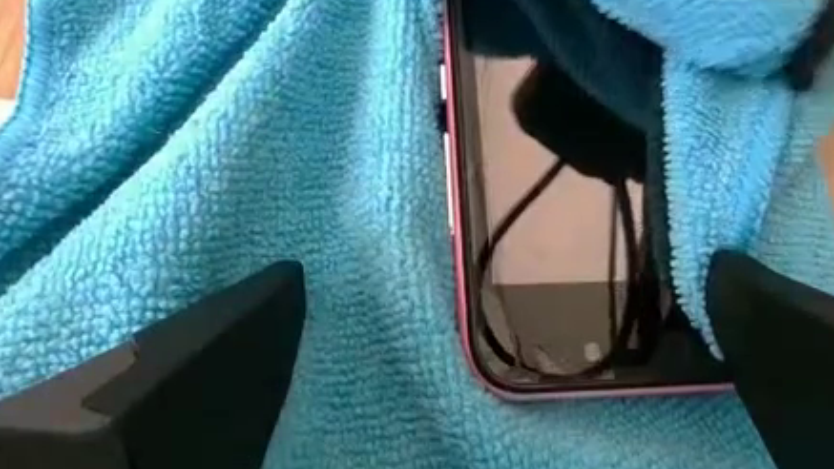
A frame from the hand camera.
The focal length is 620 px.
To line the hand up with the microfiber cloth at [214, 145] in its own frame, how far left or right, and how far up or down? 2.0 inches to the left, then 0.9 inches up
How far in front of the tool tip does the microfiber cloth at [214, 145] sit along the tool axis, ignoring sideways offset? approximately 0.3 inches
